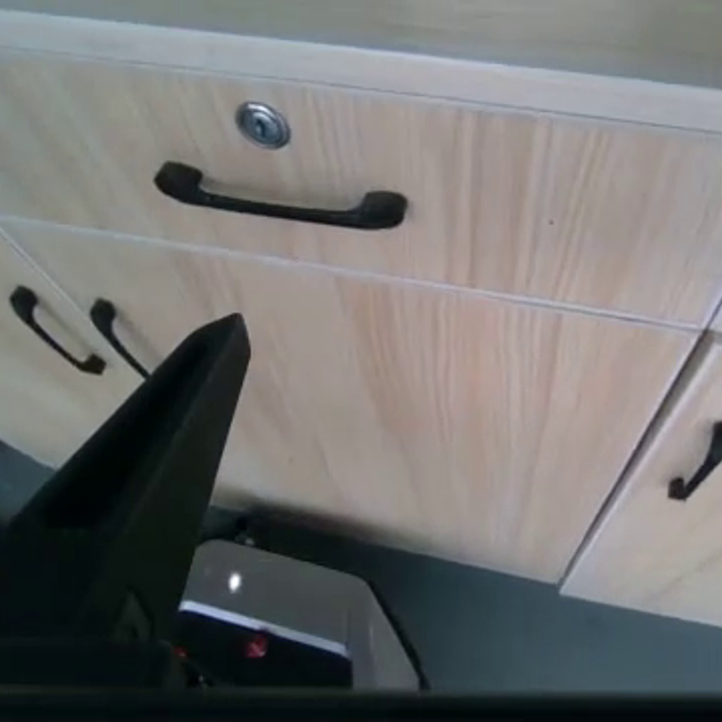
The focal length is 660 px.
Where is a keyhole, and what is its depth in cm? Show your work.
Location: (261, 123)
Edges: (237, 109), (290, 141)
Size in pixels = √((290 - 237)² + (141 - 109)²) = 62 px
True size ≈ 2.5 cm
Distance from the camera = focal length · true size / size in pixels = 660 · 2.5 / 62 = 26.6 cm
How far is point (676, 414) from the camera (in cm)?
43.6
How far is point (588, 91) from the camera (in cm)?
24.1
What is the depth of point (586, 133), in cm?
25.7
